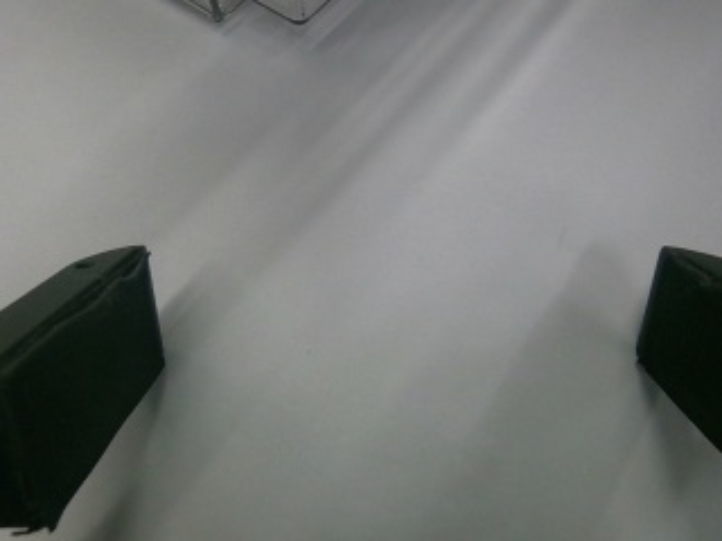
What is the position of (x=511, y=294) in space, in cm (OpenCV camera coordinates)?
(3.1, 0.5, 10.1)

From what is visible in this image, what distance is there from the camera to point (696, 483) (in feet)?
0.288

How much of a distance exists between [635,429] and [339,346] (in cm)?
5.8

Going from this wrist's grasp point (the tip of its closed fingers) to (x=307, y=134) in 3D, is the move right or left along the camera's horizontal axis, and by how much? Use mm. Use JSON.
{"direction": "left", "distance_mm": 24}

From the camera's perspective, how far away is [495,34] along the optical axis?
0.128 m

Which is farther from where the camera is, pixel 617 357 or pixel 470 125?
pixel 470 125

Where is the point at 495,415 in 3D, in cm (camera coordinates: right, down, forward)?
(2.5, 2.8, 9.2)

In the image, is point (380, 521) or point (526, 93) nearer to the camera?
point (380, 521)

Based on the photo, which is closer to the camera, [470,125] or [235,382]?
[235,382]

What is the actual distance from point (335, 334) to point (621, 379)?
0.057 metres

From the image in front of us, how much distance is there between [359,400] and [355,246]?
32 millimetres

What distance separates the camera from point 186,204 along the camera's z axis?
10.9cm

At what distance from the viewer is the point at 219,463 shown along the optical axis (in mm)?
89

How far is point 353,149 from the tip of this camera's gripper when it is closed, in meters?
0.038

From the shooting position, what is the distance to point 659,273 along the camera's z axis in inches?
3.09

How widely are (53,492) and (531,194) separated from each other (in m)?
0.101

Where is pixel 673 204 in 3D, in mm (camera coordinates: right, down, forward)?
(71, -15, 109)

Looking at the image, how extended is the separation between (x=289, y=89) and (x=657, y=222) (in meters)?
0.091

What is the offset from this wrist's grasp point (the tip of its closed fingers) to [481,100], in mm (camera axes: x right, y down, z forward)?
(18, -49, 6)

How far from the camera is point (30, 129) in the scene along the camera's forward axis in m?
0.117

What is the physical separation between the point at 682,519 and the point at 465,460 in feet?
0.129

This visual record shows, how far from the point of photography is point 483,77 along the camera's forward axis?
0.123 metres

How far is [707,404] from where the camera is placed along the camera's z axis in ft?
0.237

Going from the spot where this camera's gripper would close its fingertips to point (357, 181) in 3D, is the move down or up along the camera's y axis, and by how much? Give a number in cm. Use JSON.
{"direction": "up", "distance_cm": 2.8}

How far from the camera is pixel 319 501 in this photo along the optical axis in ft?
0.285
